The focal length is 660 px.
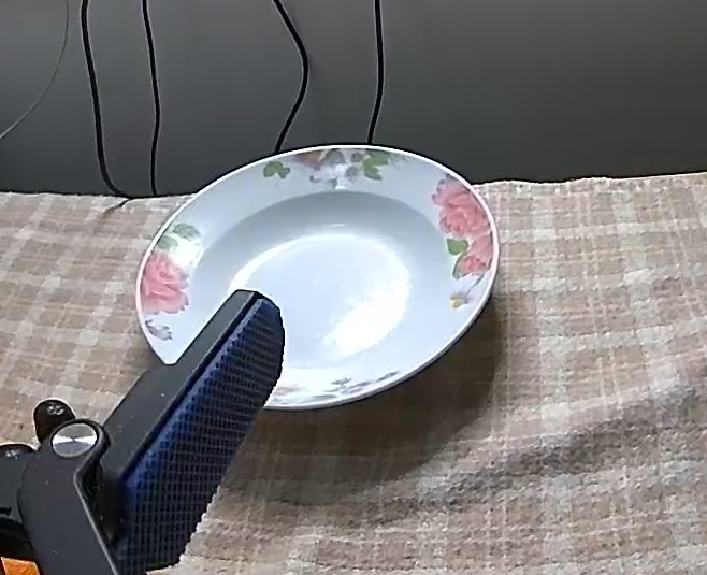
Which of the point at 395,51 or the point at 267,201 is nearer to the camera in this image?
the point at 267,201

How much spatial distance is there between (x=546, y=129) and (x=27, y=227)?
0.400 metres

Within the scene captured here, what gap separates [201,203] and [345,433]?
15.5 centimetres

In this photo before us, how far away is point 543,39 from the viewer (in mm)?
444

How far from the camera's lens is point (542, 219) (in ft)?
1.162

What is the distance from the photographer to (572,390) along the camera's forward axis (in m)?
0.271

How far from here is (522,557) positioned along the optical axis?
22.5cm

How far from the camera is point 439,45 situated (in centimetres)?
46.5

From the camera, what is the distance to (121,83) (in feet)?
1.779

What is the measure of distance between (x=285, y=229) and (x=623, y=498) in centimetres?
22.3

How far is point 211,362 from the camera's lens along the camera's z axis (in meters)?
0.101

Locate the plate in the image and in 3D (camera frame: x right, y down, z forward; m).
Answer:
(322, 262), at (-0.016, -0.012, 0.348)

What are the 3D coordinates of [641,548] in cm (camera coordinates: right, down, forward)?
(9.4, 10.0, 21.2)

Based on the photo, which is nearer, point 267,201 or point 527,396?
point 527,396

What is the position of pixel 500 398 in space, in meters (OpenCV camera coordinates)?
(0.060, 0.048, 0.278)

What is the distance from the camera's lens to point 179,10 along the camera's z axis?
486mm

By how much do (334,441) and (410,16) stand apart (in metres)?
0.317

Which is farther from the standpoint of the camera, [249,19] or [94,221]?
[249,19]
